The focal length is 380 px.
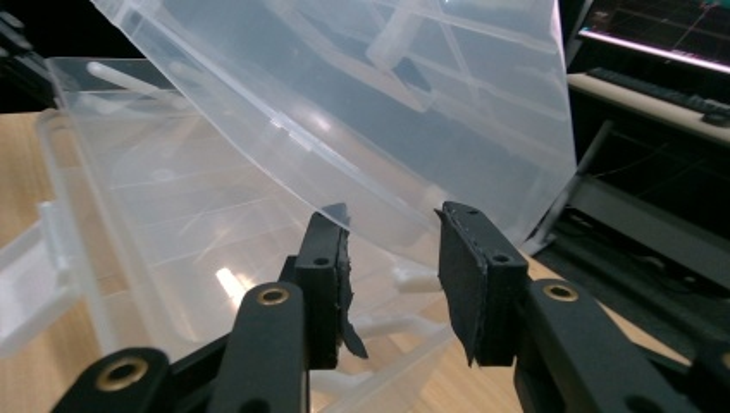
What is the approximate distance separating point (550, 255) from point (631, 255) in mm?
469

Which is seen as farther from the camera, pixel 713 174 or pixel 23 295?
pixel 713 174

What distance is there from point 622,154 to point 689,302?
0.690 metres

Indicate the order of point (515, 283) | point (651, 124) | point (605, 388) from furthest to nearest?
point (651, 124)
point (515, 283)
point (605, 388)

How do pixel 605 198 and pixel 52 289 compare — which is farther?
pixel 605 198

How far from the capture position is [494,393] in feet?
0.935

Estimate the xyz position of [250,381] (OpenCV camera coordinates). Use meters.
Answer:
(-0.015, 0.024, 0.050)

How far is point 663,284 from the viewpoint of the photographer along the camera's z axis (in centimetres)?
164.4

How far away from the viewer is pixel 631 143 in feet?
5.105

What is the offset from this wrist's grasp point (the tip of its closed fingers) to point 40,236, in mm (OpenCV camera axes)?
(-194, 11, 100)

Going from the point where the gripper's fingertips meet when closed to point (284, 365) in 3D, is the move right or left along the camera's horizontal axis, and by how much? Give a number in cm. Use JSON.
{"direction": "left", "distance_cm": 2.0}

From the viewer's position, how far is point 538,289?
7.0 centimetres

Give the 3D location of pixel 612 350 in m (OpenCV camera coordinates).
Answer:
(0.037, 0.022, 0.056)

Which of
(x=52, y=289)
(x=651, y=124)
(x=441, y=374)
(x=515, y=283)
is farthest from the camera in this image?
(x=651, y=124)

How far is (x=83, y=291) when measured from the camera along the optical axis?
18.4 centimetres

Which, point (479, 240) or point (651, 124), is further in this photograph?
point (651, 124)

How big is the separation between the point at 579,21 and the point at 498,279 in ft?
5.466

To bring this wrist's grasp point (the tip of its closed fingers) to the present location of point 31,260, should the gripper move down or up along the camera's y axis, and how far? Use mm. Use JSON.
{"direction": "down", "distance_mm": 24}

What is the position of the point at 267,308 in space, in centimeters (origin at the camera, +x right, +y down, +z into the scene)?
(-1.7, 1.8, 6.5)

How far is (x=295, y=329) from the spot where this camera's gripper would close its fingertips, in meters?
0.057

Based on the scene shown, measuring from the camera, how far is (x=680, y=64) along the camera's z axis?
1.224 meters

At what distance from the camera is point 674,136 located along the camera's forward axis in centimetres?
85.2

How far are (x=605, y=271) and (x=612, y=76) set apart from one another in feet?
2.810

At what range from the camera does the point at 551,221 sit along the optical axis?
1592mm

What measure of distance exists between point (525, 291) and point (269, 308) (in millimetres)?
49

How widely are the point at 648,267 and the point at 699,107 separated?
0.936m

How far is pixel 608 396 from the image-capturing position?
1.89 inches
